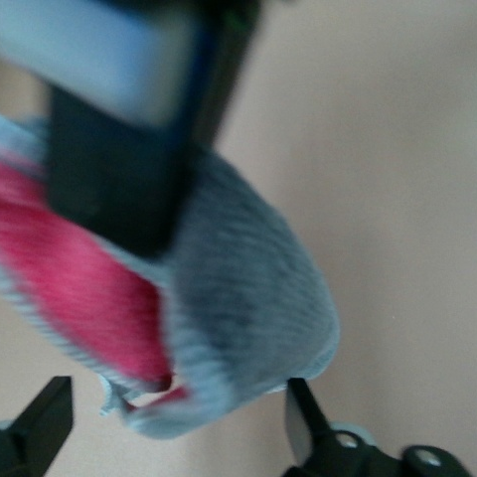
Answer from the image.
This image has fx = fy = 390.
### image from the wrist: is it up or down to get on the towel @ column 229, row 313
Up

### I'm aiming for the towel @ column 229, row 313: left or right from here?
Right

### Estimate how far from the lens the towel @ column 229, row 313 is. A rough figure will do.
119 mm

